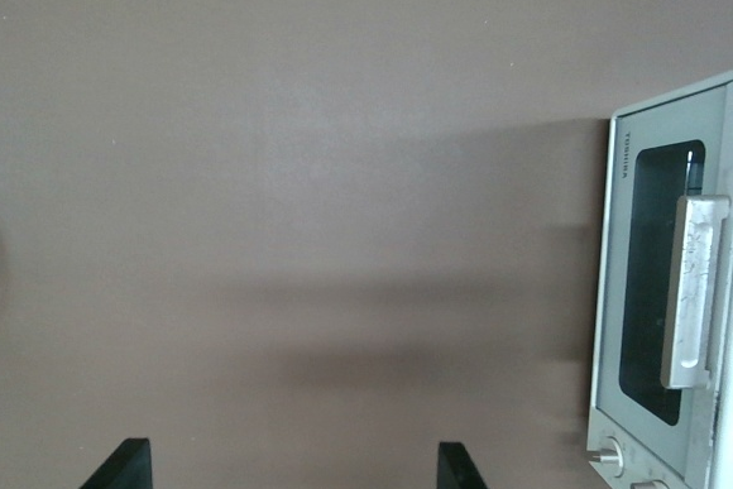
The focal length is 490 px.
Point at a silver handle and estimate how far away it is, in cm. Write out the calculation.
Position in the image: (700, 214)
Edge pixels: (682, 388), (704, 196)
Apparent span = sqrt((704 - 682)**2 + (388 - 196)**2) = 193 px
Real span ~ 13.1 cm
Depth = focal length * real span / apparent span = 490 * 13.1 / 193 = 33.3 cm
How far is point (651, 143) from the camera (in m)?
0.408
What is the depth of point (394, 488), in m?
0.556
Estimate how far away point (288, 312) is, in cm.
53.0
